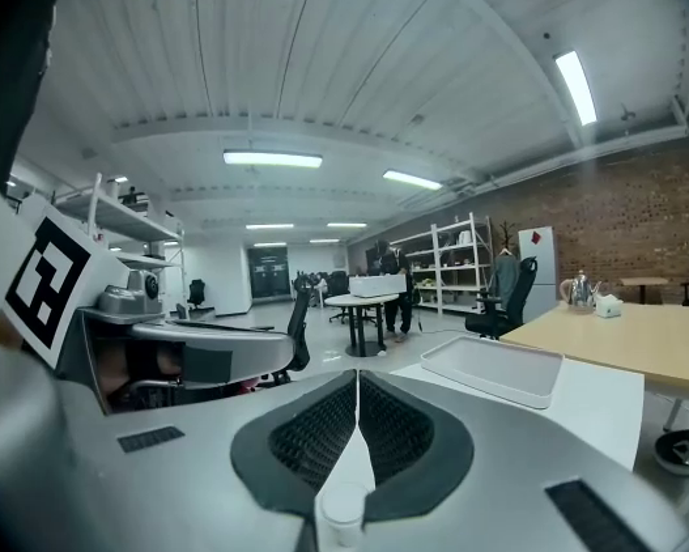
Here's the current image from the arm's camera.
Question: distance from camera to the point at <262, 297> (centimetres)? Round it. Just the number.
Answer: 677

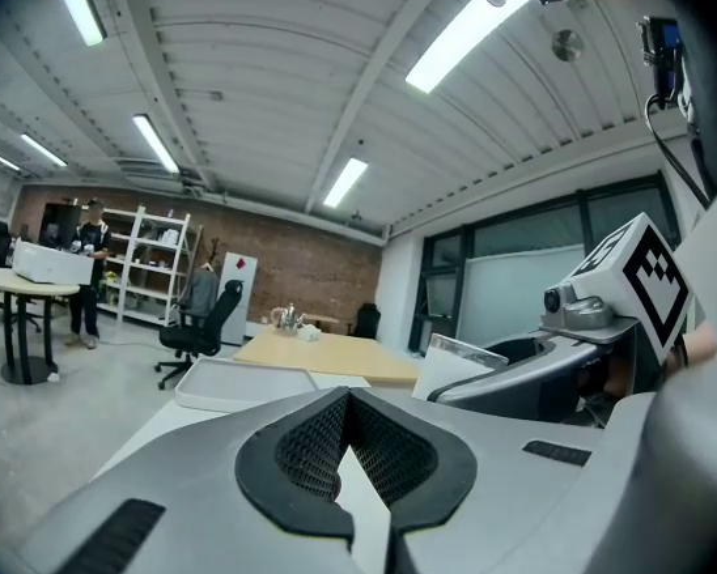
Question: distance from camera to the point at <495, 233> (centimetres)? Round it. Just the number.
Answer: 252

